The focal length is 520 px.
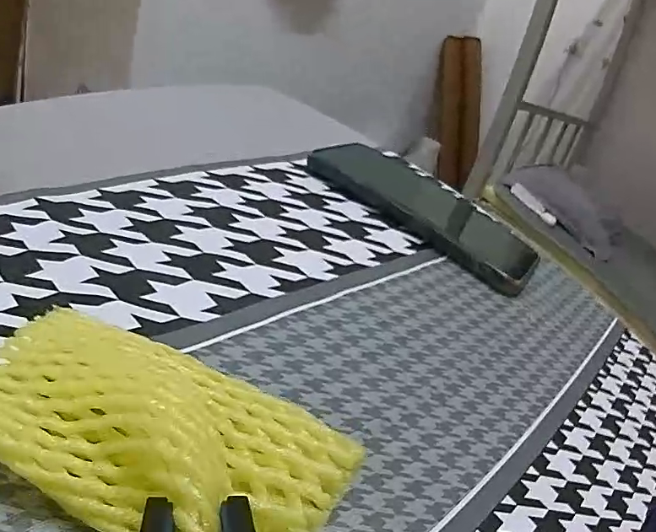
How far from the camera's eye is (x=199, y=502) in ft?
0.34

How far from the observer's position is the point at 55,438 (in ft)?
0.36

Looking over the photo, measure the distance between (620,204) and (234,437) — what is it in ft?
7.25

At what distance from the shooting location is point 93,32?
1251mm

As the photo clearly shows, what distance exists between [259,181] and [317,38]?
1.40 metres

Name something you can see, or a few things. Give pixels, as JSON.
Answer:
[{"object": "yellow foam net sleeve", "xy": [158, 433]}]

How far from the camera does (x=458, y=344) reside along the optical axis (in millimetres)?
245

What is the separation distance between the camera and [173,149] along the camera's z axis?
0.33 metres

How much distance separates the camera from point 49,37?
144.3 centimetres

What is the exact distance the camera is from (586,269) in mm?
1234

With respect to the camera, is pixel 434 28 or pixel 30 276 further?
pixel 434 28

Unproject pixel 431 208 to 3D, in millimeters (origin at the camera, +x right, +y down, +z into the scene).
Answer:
(70, -39, 342)

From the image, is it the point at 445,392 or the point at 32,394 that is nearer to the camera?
the point at 32,394

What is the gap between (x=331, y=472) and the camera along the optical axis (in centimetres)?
13.0

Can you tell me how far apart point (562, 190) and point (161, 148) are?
1445 mm

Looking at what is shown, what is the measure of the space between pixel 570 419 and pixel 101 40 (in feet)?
4.62

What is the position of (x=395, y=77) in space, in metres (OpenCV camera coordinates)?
(0.290, -0.733, 1.932)

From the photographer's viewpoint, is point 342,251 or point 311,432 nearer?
point 311,432
